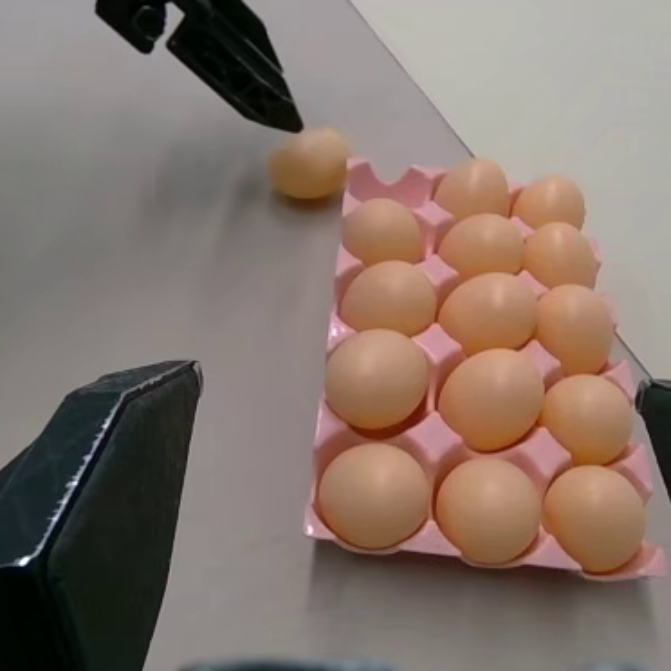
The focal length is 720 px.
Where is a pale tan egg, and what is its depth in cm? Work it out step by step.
Pixel: (372, 500)
Edge pixels: (335, 534), (412, 457)
Size in pixels = √((412 − 335)² + (534 − 457)²) = 109 px
True size ≈ 4.0 cm
Depth = focal length × true size / size in pixels = 720 × 4.0 / 109 = 26.4 cm
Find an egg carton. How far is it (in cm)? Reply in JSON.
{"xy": [424, 433], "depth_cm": 28.5}
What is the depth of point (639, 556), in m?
0.275
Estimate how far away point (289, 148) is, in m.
0.398
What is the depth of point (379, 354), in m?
0.288
